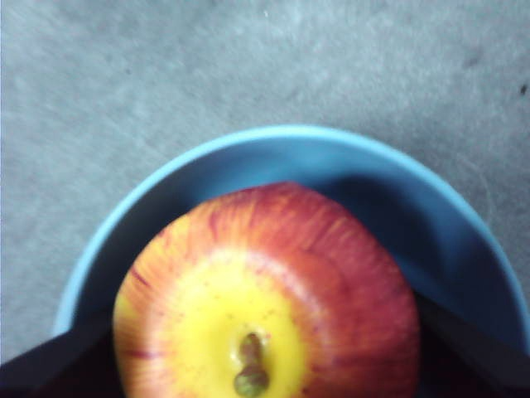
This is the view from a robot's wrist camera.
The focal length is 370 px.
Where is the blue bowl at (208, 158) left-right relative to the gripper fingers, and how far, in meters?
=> left by 0.020 meters
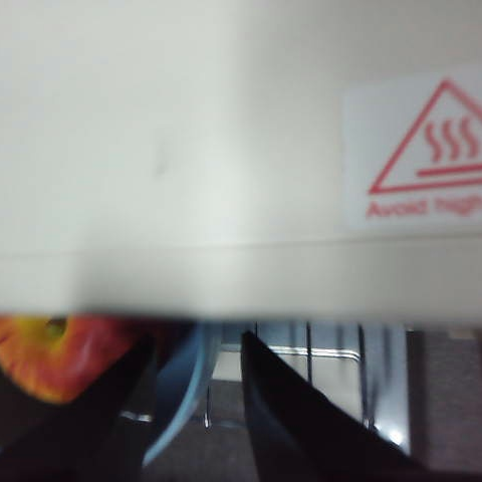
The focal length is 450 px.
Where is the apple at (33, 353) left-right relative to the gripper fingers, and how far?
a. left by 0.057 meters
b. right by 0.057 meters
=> a
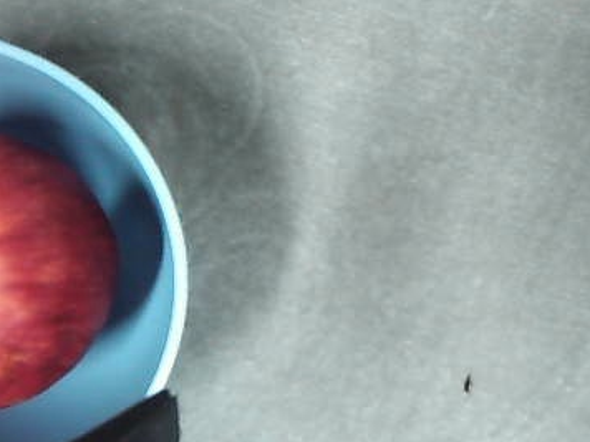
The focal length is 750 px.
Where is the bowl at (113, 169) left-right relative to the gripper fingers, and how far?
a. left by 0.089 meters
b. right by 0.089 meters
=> a
